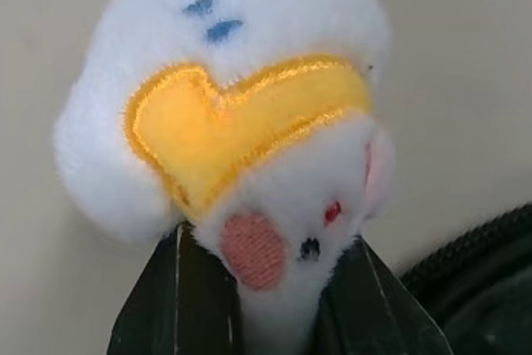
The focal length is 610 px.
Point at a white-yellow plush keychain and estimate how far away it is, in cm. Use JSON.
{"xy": [231, 89], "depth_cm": 7.4}
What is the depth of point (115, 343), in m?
0.065
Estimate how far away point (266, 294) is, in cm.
6.8
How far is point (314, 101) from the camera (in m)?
0.072
